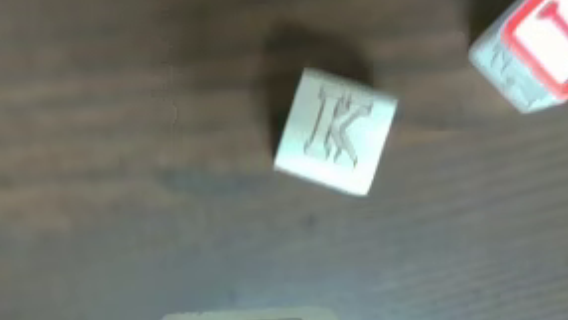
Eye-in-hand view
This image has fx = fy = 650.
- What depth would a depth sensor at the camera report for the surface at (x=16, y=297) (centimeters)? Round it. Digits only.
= 22
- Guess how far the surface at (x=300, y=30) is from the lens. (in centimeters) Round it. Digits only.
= 23
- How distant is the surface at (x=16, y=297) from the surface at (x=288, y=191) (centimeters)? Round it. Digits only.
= 10
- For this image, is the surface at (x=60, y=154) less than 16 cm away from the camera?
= No
